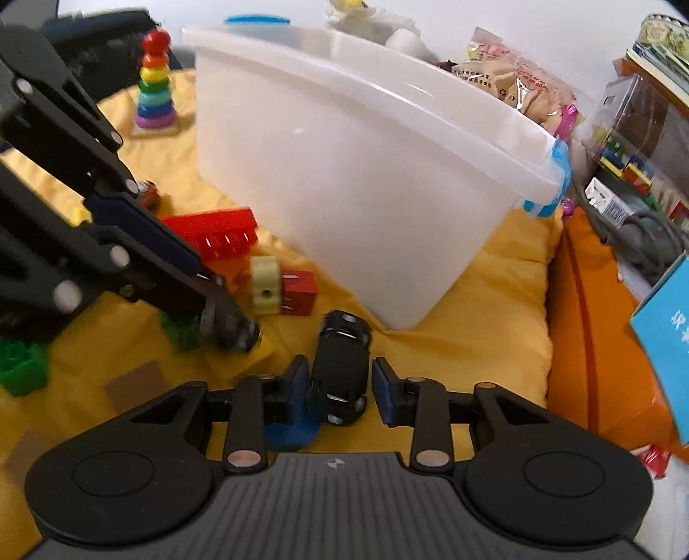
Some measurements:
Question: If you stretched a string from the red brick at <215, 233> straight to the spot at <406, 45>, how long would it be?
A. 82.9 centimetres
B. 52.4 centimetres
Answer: B.

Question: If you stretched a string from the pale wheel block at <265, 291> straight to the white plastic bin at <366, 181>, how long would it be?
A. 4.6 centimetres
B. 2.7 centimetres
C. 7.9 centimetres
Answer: C.

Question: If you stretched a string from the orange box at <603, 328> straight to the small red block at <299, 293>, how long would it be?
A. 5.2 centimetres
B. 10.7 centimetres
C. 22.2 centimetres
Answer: C.

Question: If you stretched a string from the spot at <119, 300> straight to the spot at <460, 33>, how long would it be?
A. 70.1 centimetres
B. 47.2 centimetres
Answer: A.

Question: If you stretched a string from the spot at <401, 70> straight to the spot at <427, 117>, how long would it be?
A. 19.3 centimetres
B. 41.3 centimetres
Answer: A.

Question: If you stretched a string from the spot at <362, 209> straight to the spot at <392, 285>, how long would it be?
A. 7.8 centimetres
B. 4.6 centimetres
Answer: B.

